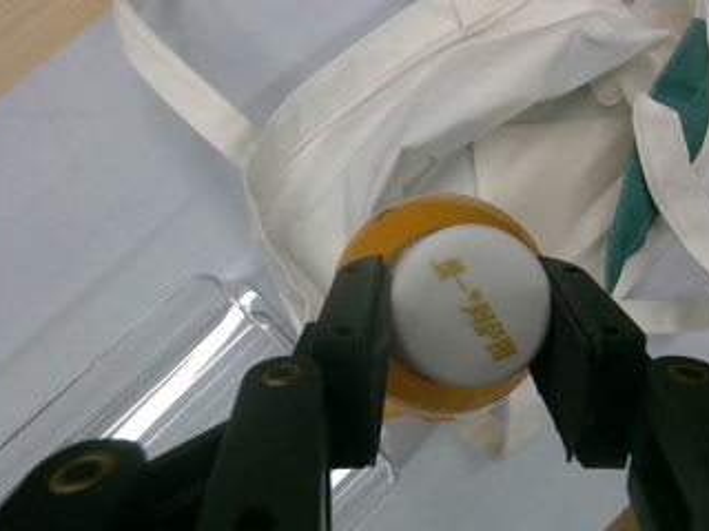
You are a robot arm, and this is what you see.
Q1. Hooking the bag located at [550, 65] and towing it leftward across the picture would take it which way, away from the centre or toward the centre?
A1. toward the centre

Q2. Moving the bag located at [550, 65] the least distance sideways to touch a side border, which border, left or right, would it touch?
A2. right

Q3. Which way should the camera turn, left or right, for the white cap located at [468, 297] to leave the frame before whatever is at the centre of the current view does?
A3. left

